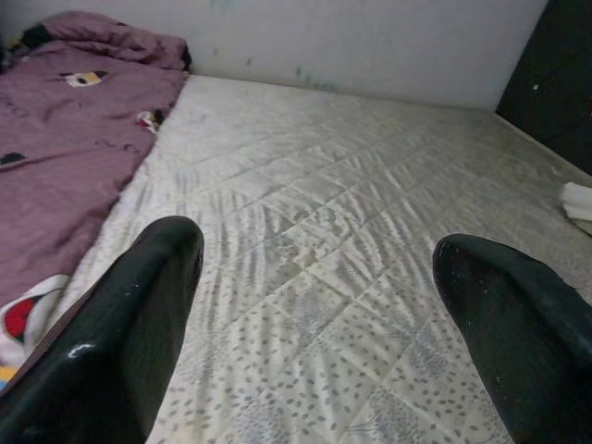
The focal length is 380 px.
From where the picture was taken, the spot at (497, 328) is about 75mm away.
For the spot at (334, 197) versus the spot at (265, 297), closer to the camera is the spot at (265, 297).
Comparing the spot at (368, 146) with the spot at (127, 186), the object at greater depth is the spot at (368, 146).
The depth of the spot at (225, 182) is 781mm.
